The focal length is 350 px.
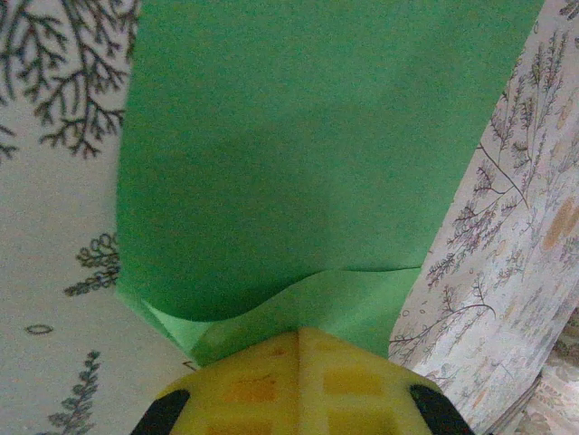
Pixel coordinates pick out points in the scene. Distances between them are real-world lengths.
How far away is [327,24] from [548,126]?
14.1cm

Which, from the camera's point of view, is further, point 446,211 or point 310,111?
point 446,211

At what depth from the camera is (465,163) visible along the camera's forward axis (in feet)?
0.38

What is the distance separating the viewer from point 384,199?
9.3cm

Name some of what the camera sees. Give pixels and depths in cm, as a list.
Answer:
- paper (308, 153): 7.0 cm

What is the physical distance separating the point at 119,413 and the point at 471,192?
0.13 metres

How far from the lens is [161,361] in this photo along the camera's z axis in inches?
2.68

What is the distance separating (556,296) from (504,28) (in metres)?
0.36

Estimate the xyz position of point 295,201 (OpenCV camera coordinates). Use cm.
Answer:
(0.1, -0.3, 7.3)

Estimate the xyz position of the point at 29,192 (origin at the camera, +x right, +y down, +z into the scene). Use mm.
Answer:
(-34, -3, 44)

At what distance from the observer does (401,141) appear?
3.45 inches

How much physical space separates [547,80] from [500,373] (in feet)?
0.94

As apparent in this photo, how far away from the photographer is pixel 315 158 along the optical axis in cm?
7.2

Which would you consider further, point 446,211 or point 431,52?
point 446,211

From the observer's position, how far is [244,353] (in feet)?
0.26

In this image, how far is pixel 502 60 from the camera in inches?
4.14

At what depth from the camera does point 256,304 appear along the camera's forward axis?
7.7 centimetres

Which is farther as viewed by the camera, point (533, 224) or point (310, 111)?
point (533, 224)
